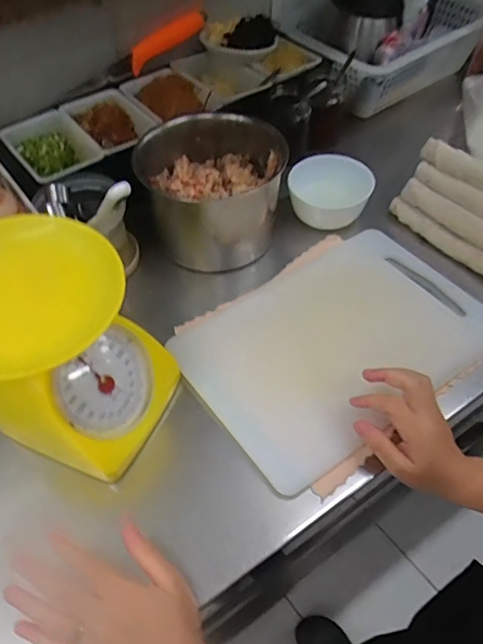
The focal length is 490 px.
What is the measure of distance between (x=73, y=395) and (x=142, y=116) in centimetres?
44.5

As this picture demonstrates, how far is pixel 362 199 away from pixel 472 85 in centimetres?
23.2

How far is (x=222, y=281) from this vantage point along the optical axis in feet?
2.124

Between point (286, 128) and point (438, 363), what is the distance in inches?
16.03

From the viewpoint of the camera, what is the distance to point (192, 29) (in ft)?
2.532

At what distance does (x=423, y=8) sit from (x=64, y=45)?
53.6cm

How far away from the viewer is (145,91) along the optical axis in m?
0.734

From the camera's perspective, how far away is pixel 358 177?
0.670m

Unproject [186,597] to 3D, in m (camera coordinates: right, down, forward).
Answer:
(-0.042, 0.208, 0.349)

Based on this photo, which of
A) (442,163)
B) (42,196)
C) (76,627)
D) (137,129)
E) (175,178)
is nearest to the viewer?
(76,627)

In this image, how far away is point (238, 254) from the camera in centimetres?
62.2

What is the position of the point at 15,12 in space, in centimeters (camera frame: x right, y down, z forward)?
(-27.1, -36.5, 62.4)

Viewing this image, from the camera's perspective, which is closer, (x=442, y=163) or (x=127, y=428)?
(x=127, y=428)

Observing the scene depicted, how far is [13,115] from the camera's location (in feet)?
2.275

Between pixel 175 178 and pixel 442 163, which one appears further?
pixel 442 163

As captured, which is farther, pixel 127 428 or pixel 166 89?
pixel 166 89

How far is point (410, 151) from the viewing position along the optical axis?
36.67 inches

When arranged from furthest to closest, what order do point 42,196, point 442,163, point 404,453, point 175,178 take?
point 442,163, point 175,178, point 42,196, point 404,453

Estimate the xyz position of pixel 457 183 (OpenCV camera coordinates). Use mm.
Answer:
(263, -165, 631)

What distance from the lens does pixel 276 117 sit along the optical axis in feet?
2.408

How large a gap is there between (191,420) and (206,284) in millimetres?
179

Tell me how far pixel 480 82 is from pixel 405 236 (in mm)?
226

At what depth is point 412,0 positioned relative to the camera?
0.833 m
